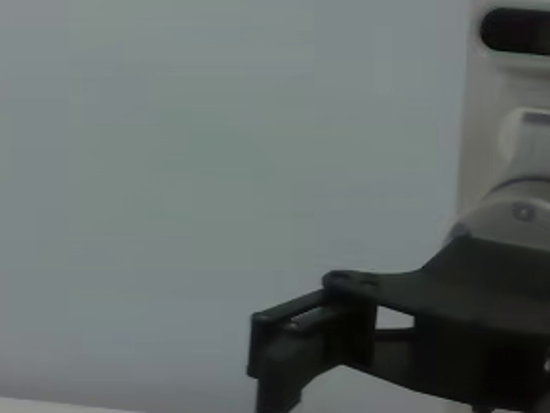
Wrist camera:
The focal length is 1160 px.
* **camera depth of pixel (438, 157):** 84 centimetres
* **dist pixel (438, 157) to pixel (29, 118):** 30 centimetres
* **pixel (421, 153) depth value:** 84 centimetres
